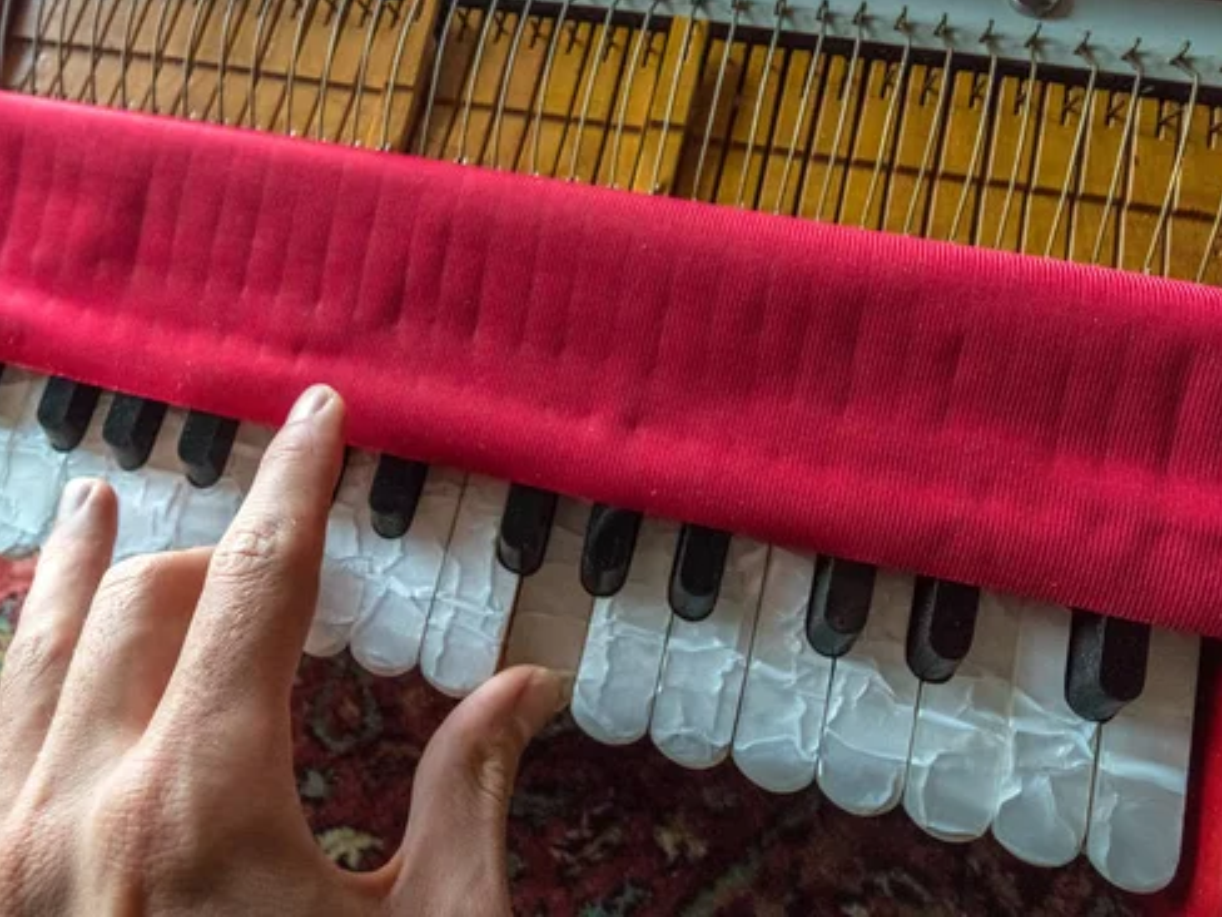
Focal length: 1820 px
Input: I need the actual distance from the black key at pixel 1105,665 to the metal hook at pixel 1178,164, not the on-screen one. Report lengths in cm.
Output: 12.1 cm
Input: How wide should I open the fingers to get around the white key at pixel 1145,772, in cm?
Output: 2.0 cm
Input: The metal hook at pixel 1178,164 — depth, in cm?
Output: 43.2 cm
